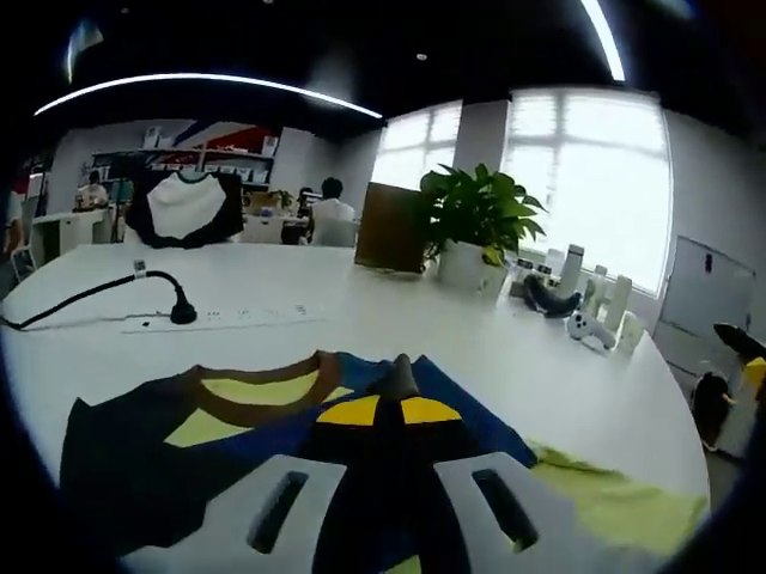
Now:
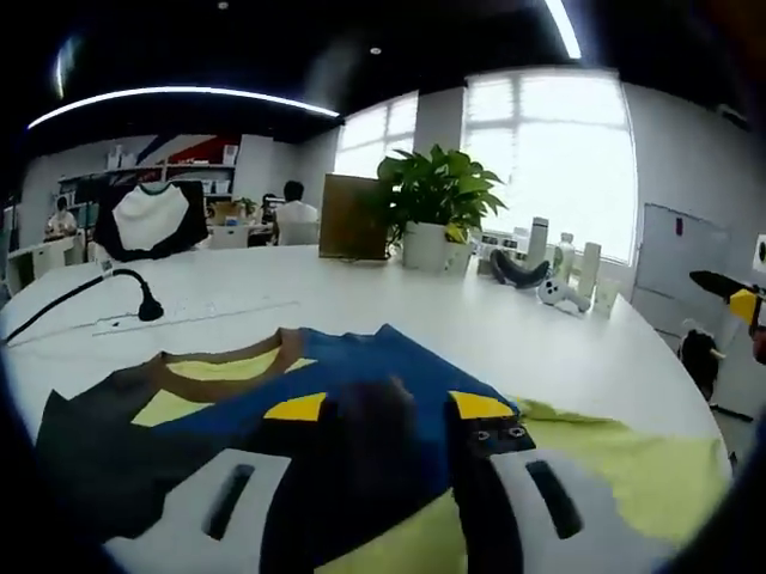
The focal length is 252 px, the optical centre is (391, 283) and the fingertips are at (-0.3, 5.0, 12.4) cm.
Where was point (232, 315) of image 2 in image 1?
[267, 326]
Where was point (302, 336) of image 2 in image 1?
[339, 362]
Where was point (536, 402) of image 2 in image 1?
[553, 450]
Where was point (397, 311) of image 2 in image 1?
[431, 334]
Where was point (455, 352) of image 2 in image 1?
[484, 388]
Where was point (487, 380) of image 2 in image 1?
[511, 423]
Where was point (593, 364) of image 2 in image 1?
[609, 407]
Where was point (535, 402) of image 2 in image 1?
[552, 450]
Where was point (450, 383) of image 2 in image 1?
[477, 424]
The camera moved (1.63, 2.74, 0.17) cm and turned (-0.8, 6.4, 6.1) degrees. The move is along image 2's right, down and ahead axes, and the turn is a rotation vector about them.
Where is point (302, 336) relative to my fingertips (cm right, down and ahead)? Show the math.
Match in image 1: (339, 362)
Lens distortion: small
Without the rotation = (339, 362) rotated by (0.8, -6.4, -6.1) degrees = (318, 367)
Shift in y = 367 − 336 = 31 px
Pixels from centre = 367 − 283 = 84 px
Depth = (focal length × move down − pixels from centre × move ahead) / shift = (252 × 2.74 − 84 × 0.17) / 31 = (690.48 − 14.28) / 31 = 676.2 / 31 = 21.8 cm
Right of the camera ≈ -8.2 cm
Down from the camera ≈ 4.9 cm
From the fingertips = (right, down, depth) − fingertips = (-8.2, 4.9, 21.8) − (-0.3, 5.0, 12.4) = (-7.9, -0.1, 9.4) cm
Between the fingers? no
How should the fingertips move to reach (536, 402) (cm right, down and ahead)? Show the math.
Match in image 1: (553, 450)
Lens distortion: too large to triangulate
Estimated depth ≈ 14.6 cm
Right of the camera ≈ 10.5 cm
Down from the camera ≈ 8.6 cm
From the fingertips = (right, down, depth) − fingertips = (10.5, 8.6, 14.6) − (-0.3, 5.0, 12.4) = (10.8, 3.6, 2.2) cm
Between the fingers? no
